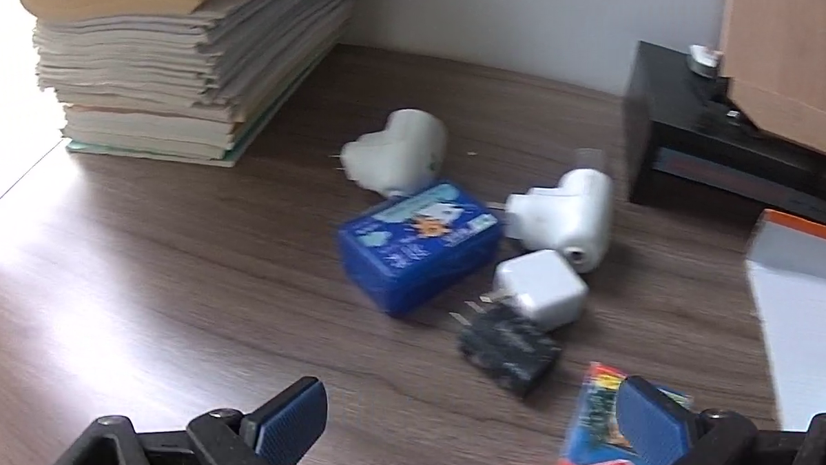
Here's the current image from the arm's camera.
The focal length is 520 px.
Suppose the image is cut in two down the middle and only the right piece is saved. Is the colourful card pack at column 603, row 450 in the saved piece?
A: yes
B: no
A: yes
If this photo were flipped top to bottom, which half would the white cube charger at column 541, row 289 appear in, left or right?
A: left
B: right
B: right
